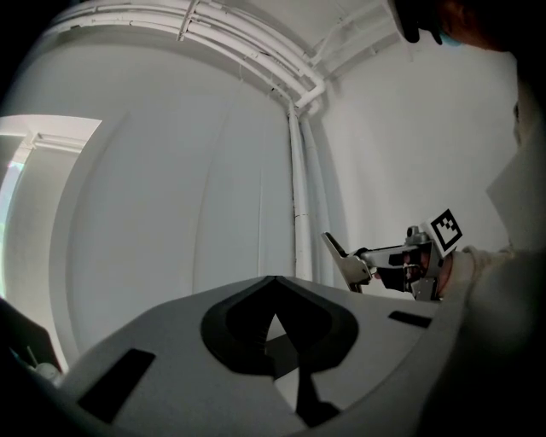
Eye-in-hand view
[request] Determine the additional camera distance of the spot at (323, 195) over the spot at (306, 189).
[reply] 14.0 cm
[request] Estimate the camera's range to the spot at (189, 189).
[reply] 44.9 cm
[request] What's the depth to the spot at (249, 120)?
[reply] 74.2 cm
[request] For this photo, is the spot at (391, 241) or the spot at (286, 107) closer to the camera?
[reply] The spot at (391, 241)
